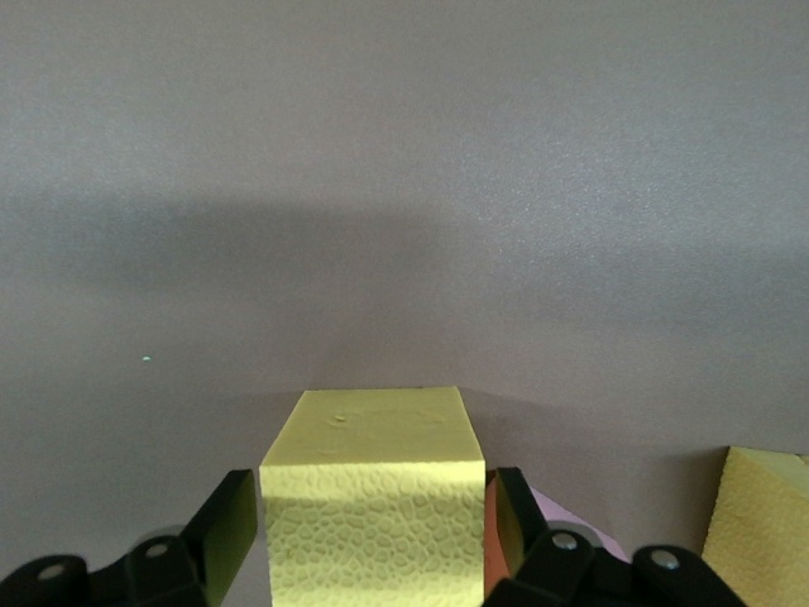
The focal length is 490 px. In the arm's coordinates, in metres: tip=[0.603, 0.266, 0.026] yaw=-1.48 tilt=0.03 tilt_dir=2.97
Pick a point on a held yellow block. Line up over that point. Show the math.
Held yellow block: at (373, 488)
Spot straight below the gripper: (375, 483)
Error right in the image ≈ 0.002 m
Error up in the image ≈ 0.016 m
Image right, in the arm's axes = (cos(yaw), sin(yaw)) = (cos(-1.48), sin(-1.48)) = (0.091, -0.996)
Image up, in the arm's axes = (-sin(yaw), cos(yaw)) = (0.996, 0.091)
Move = error right × image right + error up × image up = 0.002 × (0.091, -0.996) + 0.016 × (0.996, 0.091) = (0.016, -0.001) m
Target = tip + move = (0.603, 0.266) + (0.016, -0.001) = (0.619, 0.265) m
Distance to move = √(0.016² + (-0.001)²) = 0.016 m
Lined up before moving (within 0.02 m)? 0.016 < 0.02, so yes
